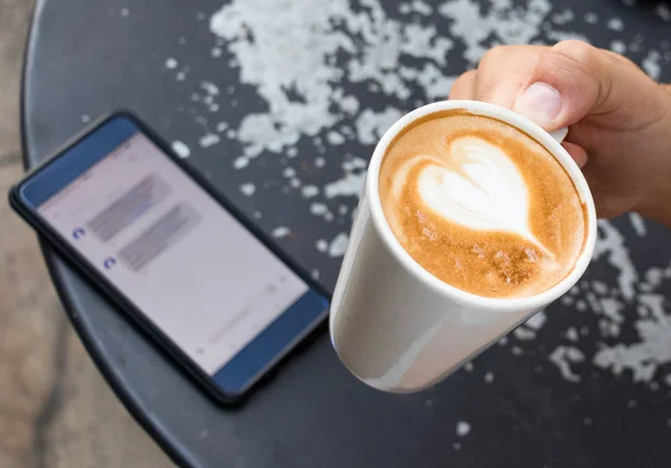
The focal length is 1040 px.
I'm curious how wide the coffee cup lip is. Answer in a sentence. It's about 8.3 centimetres across.
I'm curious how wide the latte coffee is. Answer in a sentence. It's about 7.8 centimetres across.
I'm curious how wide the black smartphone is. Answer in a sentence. It's about 6.6 centimetres across.
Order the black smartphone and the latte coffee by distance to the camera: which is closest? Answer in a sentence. That would be the latte coffee.
